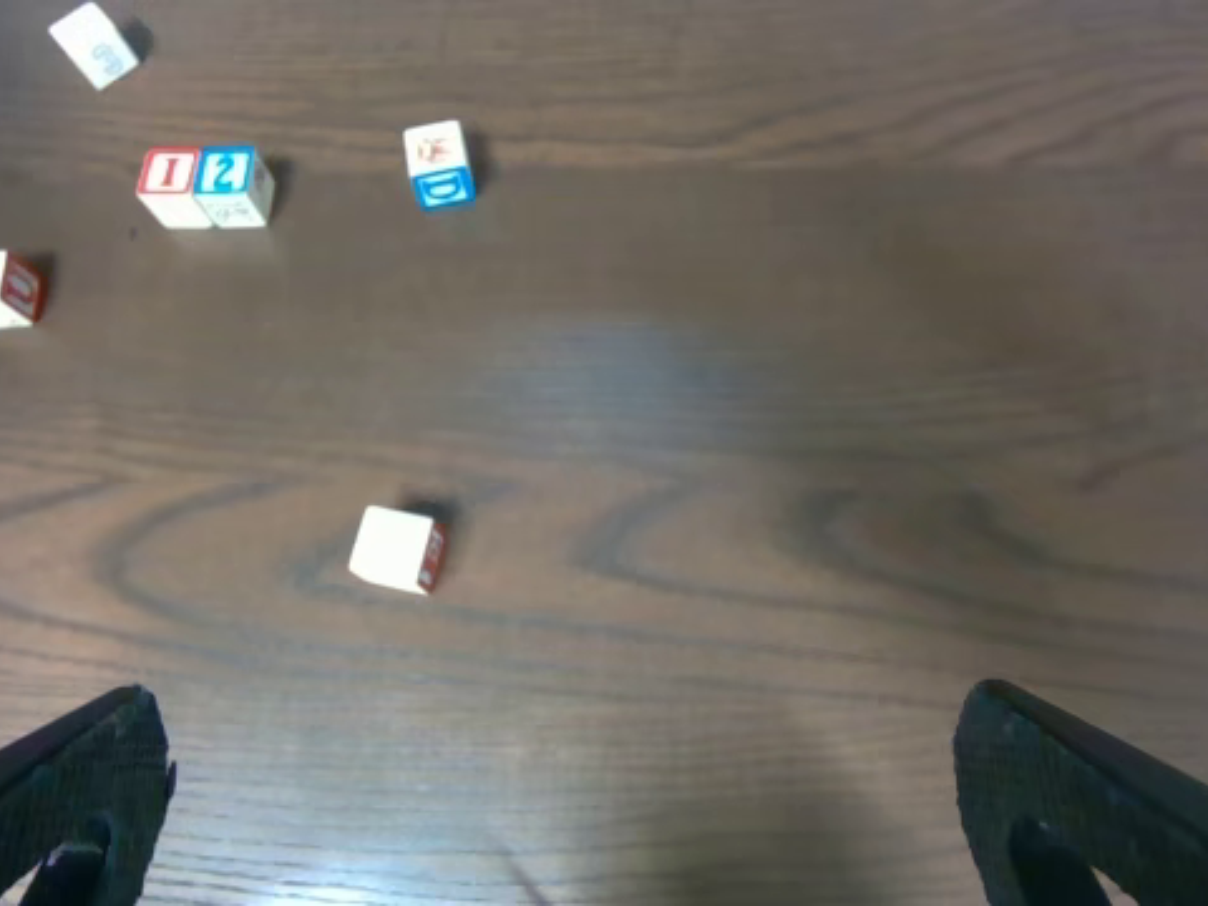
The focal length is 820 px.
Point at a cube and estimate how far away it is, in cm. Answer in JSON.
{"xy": [396, 557], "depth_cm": 35.2}
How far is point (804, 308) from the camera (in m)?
0.407
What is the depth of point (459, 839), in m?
0.340
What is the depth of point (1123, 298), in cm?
39.5
